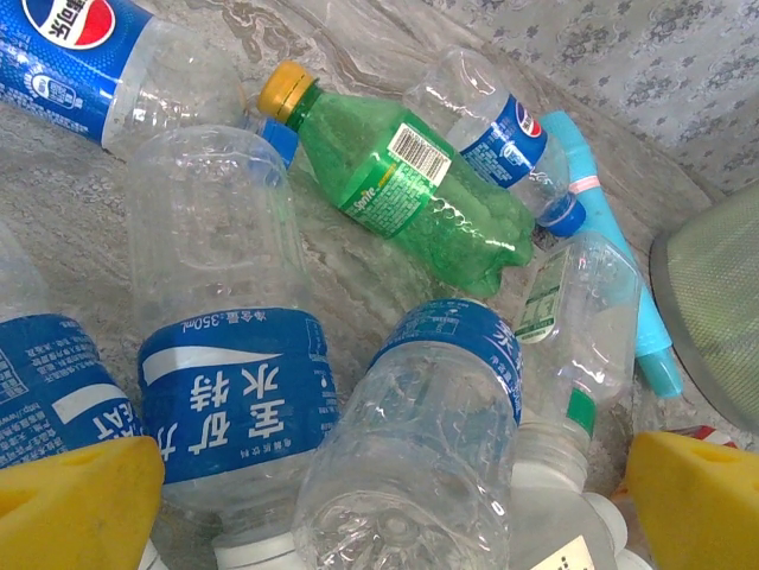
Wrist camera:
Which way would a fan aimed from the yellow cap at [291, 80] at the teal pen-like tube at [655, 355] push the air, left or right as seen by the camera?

right

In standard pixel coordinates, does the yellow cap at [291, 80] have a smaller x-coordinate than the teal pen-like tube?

yes

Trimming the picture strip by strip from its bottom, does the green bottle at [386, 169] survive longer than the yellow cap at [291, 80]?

no

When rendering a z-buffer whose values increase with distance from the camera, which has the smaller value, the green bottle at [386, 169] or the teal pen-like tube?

the green bottle

